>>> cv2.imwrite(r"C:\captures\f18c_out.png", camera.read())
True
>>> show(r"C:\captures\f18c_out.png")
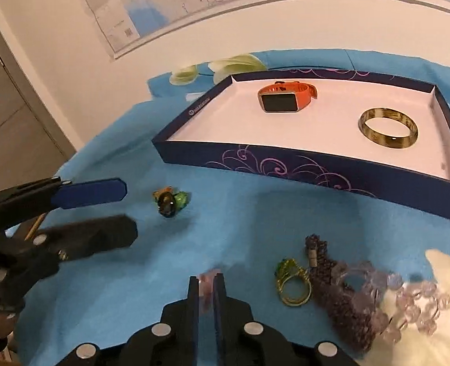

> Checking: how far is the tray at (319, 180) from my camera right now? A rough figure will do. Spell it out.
Seven inches.
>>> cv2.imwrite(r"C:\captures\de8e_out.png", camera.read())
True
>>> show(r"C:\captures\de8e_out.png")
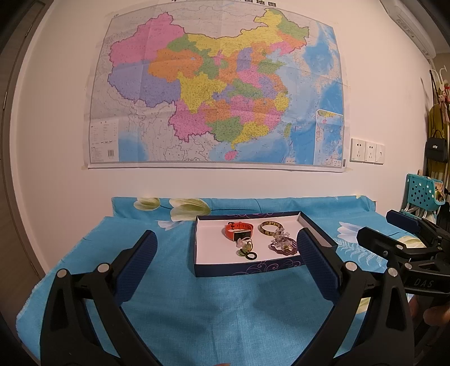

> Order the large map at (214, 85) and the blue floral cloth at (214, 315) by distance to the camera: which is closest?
The blue floral cloth.
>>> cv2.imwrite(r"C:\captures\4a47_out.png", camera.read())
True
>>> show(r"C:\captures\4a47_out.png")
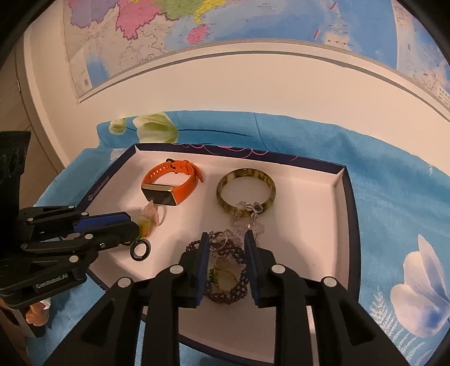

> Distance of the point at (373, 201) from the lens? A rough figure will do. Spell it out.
Six inches.
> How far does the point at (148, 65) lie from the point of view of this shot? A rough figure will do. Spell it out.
Nine inches.
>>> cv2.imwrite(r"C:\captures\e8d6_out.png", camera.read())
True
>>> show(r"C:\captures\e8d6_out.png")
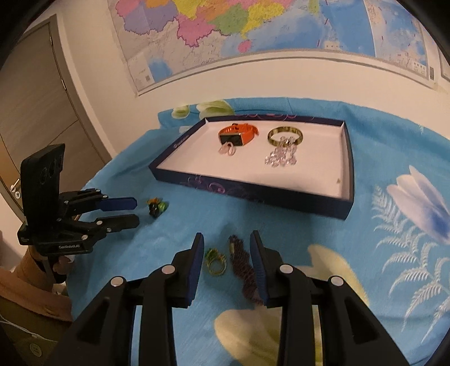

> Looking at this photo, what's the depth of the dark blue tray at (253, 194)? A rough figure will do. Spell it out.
Seven inches.
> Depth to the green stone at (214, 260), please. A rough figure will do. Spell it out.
Six inches.
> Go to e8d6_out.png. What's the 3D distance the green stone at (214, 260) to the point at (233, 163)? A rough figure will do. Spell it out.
Six inches.
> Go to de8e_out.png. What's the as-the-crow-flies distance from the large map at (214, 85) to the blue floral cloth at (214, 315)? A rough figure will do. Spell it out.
Twenty-one inches.
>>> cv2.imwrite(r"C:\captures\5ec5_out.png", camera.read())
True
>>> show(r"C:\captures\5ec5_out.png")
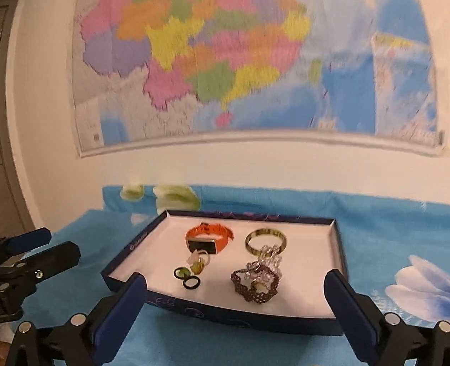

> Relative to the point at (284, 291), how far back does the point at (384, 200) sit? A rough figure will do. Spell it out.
Four inches.
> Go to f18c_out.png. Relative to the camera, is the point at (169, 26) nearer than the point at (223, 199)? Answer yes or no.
No.
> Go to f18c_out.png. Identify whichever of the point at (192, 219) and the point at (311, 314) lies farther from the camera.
The point at (192, 219).
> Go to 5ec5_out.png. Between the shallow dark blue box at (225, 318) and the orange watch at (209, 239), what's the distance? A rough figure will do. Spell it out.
Five inches.
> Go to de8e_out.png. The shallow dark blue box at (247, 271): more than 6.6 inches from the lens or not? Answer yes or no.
Yes.
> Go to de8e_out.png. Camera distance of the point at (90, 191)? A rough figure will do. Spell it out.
Nineteen inches.
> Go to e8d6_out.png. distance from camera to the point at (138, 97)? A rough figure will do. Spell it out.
Twenty-two inches.
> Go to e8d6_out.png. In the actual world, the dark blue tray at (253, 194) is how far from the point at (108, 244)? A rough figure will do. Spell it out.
Nine inches.
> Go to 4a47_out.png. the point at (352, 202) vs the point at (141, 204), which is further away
The point at (141, 204).
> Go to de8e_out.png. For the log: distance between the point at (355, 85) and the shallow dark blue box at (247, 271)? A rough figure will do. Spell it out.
Twenty-nine inches.
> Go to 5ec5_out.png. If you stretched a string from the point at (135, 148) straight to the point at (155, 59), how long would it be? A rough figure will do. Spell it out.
Eight inches.
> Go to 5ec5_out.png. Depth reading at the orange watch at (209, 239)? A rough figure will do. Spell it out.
Twelve inches.
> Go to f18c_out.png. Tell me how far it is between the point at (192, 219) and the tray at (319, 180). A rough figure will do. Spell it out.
Four inches.
